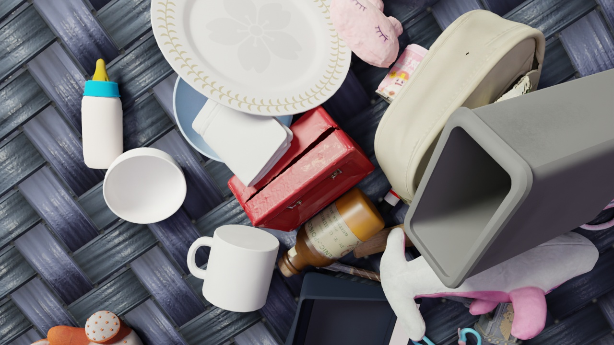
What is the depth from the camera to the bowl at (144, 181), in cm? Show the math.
Edges: (103, 185), (186, 185)
True size parallel to the image plane: about 11.5 cm
Size in the image = 186 - 103 = 83 px
Focal length: about 440 px
Distance = focal length * true size / size in the image = 440 * 11.5 / 83 = 61.0 cm
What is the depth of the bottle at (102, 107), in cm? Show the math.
Edges: (100, 59), (103, 169)
True size parallel to the image plane: about 15.0 cm
Size in the image = sqrt((103 - 100)^2 + (169 - 59)^2) = 110 px
Distance = focal length * true size / size in the image = 440 * 15.0 / 110 = 60.0 cm
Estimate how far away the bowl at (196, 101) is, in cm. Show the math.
Edges: (174, 84), (290, 125)
True size parallel to the image plane: about 16.2 cm
Size in the image = sqrt((290 - 174)^2 + (125 - 84)^2) = 123 px
Distance = focal length * true size / size in the image = 440 * 16.2 / 123 = 58.0 cm
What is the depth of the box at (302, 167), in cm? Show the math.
Edges: (246, 215), (348, 134)
True size parallel to the image plane: about 16.5 cm
Size in the image = sqrt((348 - 246)^2 + (215 - 134)^2) = 130 px
Distance = focal length * true size / size in the image = 440 * 16.5 / 130 = 55.8 cm
